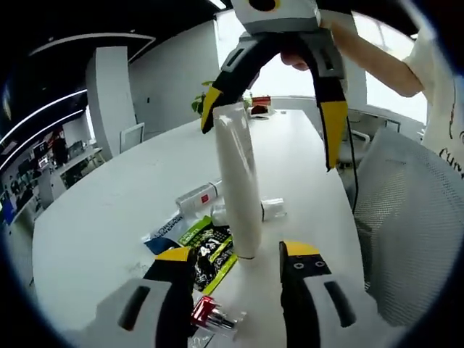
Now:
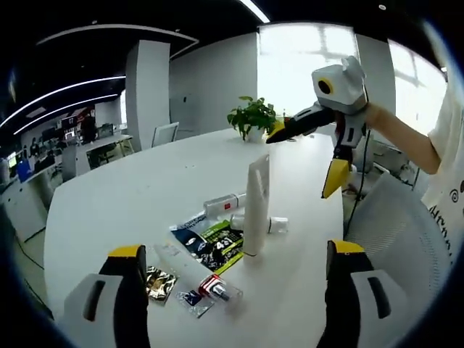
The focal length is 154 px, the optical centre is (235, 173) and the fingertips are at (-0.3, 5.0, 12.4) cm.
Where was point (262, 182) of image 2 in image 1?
[243, 147]
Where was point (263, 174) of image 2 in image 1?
[241, 135]
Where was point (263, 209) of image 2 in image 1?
[251, 187]
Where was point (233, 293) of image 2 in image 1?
[237, 316]
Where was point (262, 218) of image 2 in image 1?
[251, 200]
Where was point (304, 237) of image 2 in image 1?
[310, 217]
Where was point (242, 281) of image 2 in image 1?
[245, 293]
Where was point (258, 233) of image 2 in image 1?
[250, 223]
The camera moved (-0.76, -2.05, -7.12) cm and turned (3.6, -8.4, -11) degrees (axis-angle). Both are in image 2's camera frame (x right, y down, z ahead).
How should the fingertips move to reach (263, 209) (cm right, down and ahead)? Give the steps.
In image 1: (251, 187)
Lens distortion: small
Without the rotation = (251, 187) rotated by (-3.6, 8.4, 11) degrees = (270, 202)
Shift in x = 270 - 263 = 7 px, too small to triangulate
Depth by eye ≈ 19.0 cm
Right of the camera ≈ 3.6 cm
Down from the camera ≈ 4.5 cm
From the fingertips = (right, down, depth) - fingertips = (3.6, 4.5, 19.0) - (-0.3, 5.0, 12.4) = (3.9, -0.5, 6.6) cm
Is that point where the fingertips would close? no
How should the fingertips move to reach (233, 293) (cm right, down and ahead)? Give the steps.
In image 1: (237, 316)
Lens distortion: too large to triangulate
Depth by eye ≈ 15.9 cm
Right of the camera ≈ -0.2 cm
Down from the camera ≈ 16.1 cm
From the fingertips = (right, down, depth) - fingertips = (-0.2, 16.1, 15.9) - (-0.3, 5.0, 12.4) = (0.1, 11.1, 3.5) cm
Is that point where the fingertips would close? no
